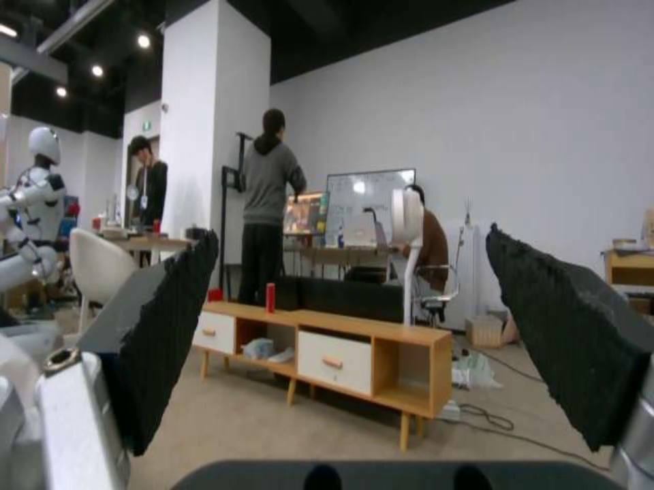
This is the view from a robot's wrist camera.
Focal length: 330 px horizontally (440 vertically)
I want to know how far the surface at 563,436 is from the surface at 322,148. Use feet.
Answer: 14.2 ft.
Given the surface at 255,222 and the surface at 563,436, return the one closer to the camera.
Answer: The surface at 563,436.
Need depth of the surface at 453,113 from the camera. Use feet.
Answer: 13.9 ft.
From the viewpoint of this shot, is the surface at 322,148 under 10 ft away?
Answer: No.
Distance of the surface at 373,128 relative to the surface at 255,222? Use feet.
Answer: 8.8 ft.
